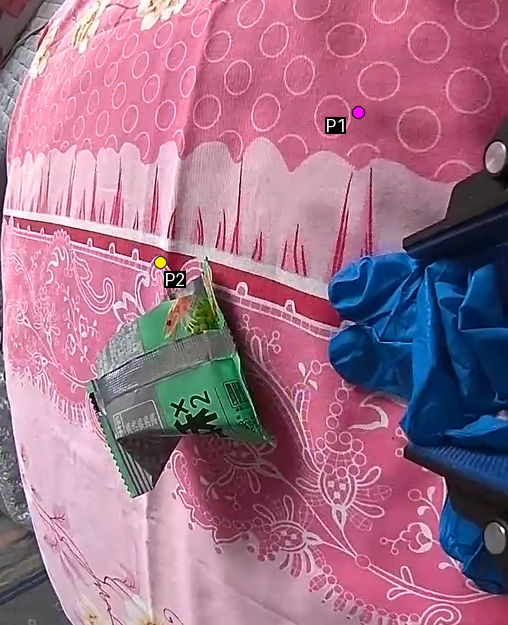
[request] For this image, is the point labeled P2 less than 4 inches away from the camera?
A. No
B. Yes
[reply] A.
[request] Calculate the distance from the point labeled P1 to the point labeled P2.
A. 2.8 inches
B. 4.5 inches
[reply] B.
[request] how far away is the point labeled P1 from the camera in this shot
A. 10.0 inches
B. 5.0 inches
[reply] B.
